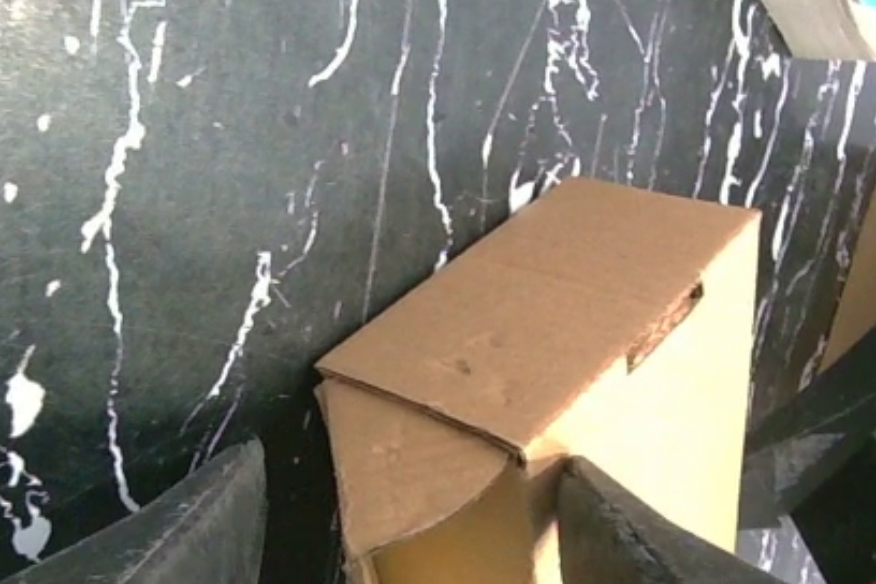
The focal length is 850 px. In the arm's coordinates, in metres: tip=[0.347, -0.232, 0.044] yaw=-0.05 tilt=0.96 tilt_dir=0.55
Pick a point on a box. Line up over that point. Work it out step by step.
Box: pixel (587, 331)
Going straight down, the gripper lands at: (405, 471)
Gap right in the image ~ 0.033 m
Gap up in the image ~ 0.021 m
Image right, in the arm's axes = (cos(yaw), sin(yaw)) = (cos(-0.05), sin(-0.05)) = (0.999, -0.050)
Image up, in the arm's axes = (-sin(yaw), cos(yaw)) = (0.050, 0.999)
Move = gap right * image right + gap up * image up = 0.033 * (0.999, -0.050) + 0.021 * (0.050, 0.999) = (0.034, 0.019) m
Goal = tip + move = (0.347, -0.232) + (0.034, 0.019) = (0.381, -0.213) m
Distance to move = sqrt(0.034**2 + 0.019**2) = 0.039 m
Lined up to begin with (within 0.02 m)? 0.039 >= 0.02, so no
